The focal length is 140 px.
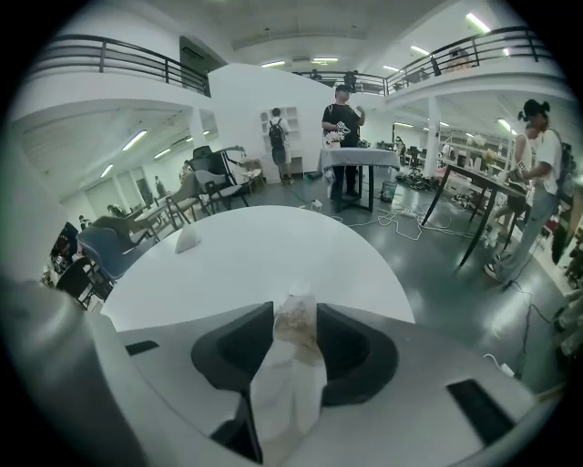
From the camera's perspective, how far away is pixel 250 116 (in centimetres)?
297.6

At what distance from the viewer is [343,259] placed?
185 mm

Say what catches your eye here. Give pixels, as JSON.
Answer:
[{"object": "stained tissue", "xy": [297, 327]}]

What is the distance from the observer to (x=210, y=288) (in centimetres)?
16.4

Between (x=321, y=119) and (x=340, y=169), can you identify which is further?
(x=321, y=119)

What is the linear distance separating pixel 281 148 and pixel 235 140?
1721 mm

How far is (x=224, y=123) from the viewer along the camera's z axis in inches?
120.78

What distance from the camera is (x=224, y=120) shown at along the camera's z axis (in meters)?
3.023

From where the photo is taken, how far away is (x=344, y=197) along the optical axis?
2.115m

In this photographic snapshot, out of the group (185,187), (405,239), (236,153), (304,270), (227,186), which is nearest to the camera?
(304,270)

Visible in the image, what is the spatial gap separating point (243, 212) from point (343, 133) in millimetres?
1941

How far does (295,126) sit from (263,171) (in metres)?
1.533

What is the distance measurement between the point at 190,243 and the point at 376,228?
160.6 cm

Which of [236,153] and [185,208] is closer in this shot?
[185,208]

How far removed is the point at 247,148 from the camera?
11.377 ft

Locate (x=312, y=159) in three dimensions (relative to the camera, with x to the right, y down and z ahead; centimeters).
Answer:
(55.6, -218.0, 374.4)

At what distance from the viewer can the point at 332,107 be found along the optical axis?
1491 mm

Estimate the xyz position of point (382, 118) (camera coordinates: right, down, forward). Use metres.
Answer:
(4.106, -5.367, 4.626)
